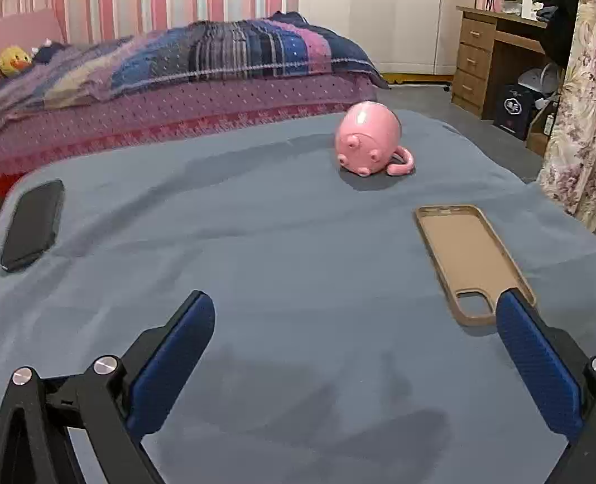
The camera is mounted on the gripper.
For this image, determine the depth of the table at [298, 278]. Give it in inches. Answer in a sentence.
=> The camera is separated from the table at [298, 278] by 11.2in.
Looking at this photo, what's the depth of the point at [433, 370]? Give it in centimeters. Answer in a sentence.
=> The point at [433, 370] has a depth from the camera of 20.9cm.
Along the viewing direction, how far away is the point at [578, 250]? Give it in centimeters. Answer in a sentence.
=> Measured from the camera, the point at [578, 250] is 27.4cm away.
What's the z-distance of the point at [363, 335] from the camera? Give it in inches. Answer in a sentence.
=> From the lens, the point at [363, 335] is about 9.4in away.
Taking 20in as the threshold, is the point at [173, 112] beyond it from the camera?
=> Yes
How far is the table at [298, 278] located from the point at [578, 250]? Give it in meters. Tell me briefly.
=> Straight-line distance, the table at [298, 278] to the point at [578, 250]: 0.290m.
